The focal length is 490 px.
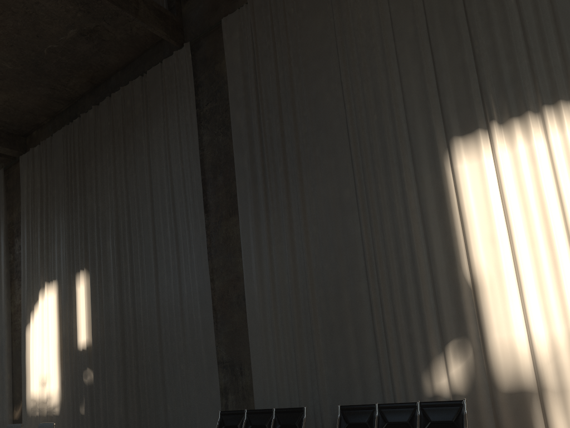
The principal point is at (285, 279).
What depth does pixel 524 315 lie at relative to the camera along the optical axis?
21.0 ft

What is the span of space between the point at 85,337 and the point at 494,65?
10.6 m

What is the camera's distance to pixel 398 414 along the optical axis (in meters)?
6.48

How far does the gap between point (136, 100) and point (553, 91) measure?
9.11 m

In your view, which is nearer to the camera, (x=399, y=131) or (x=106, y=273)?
(x=399, y=131)

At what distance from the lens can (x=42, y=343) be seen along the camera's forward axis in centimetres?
1351

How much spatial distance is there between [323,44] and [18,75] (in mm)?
8389

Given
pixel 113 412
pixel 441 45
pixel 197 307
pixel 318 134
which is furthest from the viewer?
pixel 113 412

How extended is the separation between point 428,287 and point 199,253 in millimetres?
4880

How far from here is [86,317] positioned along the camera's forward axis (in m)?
12.3

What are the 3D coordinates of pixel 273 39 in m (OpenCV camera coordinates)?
(-0.23, -4.57, 9.29)

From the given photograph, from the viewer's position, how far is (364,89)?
8010 millimetres

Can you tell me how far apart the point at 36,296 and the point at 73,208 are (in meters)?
2.90

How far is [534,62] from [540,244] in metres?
2.45

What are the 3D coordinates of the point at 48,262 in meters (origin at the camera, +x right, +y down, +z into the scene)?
(-6.61, -0.50, 13.69)

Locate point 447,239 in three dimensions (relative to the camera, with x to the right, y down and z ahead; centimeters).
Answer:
(233, -58, 703)

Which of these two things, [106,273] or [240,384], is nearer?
[240,384]

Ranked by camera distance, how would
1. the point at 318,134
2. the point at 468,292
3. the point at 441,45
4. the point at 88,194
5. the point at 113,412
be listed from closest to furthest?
the point at 468,292 → the point at 441,45 → the point at 318,134 → the point at 113,412 → the point at 88,194

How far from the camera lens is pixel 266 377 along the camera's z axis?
28.7ft

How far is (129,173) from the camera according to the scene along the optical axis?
1167cm

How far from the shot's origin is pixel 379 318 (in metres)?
7.59

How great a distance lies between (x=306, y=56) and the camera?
28.9ft

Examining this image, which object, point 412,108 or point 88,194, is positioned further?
point 88,194
